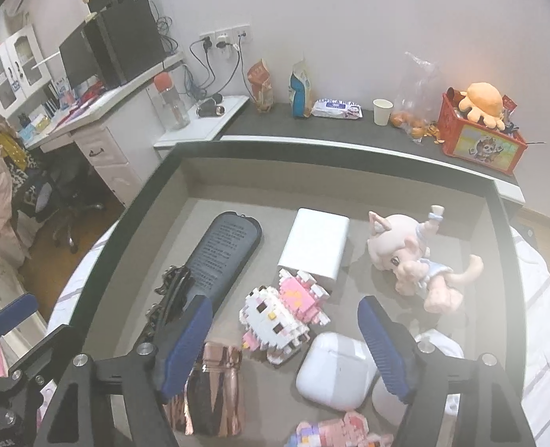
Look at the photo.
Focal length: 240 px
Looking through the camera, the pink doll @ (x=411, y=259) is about 12.6 centimetres away.
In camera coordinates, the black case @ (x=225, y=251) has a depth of 18.2 centimetres.
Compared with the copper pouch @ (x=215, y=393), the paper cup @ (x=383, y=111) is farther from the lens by 66.7 centimetres.
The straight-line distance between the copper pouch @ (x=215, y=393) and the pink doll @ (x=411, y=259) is 13.1 centimetres.
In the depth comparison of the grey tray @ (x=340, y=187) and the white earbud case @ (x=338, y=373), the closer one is the white earbud case.
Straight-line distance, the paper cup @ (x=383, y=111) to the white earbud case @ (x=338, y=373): 89.6 centimetres.
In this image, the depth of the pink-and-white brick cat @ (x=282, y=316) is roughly 12.7 centimetres.
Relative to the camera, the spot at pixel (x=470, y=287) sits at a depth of 14.0 centimetres.
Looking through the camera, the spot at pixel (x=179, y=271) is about 15.9 centimetres away.
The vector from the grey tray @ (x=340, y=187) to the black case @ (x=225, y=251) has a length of 10.5 centimetres.
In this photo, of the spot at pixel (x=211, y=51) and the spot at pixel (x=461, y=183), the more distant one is the spot at pixel (x=211, y=51).
